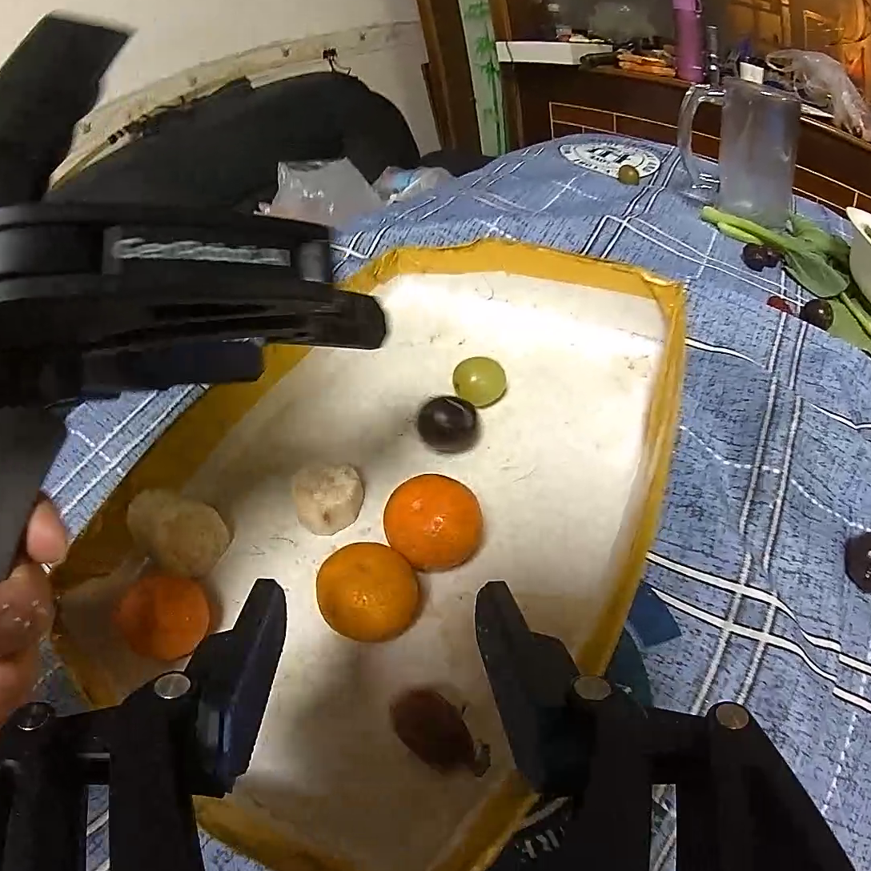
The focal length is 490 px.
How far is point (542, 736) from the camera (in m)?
0.069
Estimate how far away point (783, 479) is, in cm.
16.9
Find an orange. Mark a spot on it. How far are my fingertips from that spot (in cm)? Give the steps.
Where the fingertips would meet: at (381, 598), depth: about 12.9 cm
Orange: at (431, 512), depth: about 17.0 cm
Ahead = object depth - fingertip depth = 17.0 - 12.9 = 4.1 cm
Right of the fingertips: about 1.8 cm
Down from the fingertips: about -1.9 cm
Total distance = sqrt(ahead^2 + right^2 + down^2) = sqrt(4.1^2 + 1.8^2 + (-1.9)^2) = 4.9 cm
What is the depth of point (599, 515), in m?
0.185
